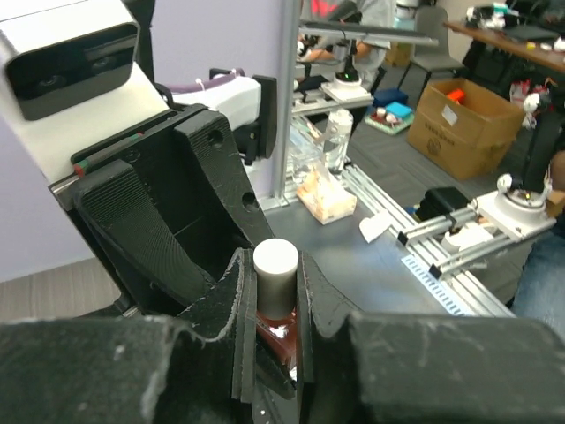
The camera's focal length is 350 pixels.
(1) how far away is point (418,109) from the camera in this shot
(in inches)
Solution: 104.6 inches.
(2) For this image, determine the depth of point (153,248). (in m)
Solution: 0.134 meters.
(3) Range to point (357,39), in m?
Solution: 0.827 meters.
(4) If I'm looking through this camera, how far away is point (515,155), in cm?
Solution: 282.8 centimeters.
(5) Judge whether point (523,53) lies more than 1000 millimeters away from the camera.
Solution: Yes.
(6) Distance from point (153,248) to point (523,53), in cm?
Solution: 282.4 centimeters.
